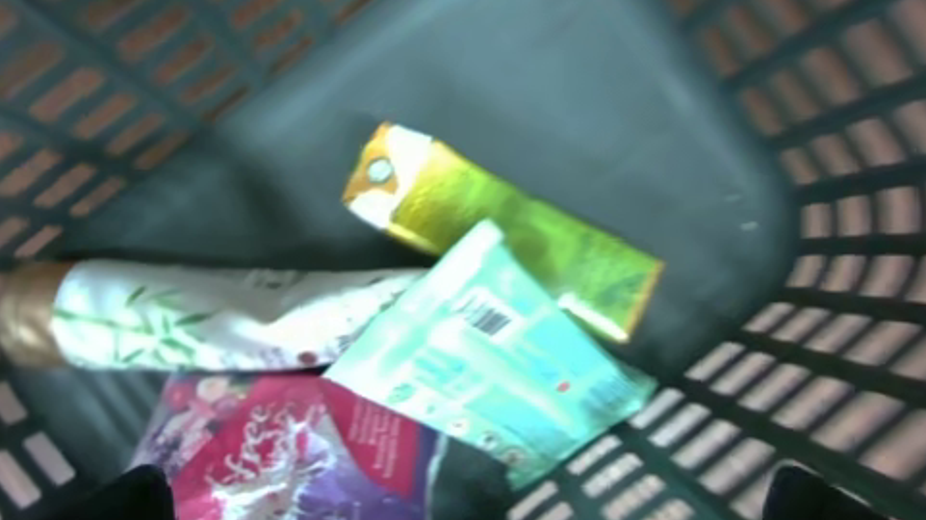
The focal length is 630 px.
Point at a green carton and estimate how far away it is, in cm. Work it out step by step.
Position in the image: (580, 259)
Edges: (359, 161), (646, 305)
Apparent span = sqrt((646 - 359)^2 + (305 - 161)^2) = 321 px
Real span: about 14.2 cm
Depth = focal length * real span / apparent span = 630 * 14.2 / 321 = 27.9 cm
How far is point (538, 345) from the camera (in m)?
0.271
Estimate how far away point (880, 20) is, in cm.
22.5
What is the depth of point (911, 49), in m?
0.222
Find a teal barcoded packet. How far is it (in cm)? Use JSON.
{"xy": [493, 366], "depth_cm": 27.0}
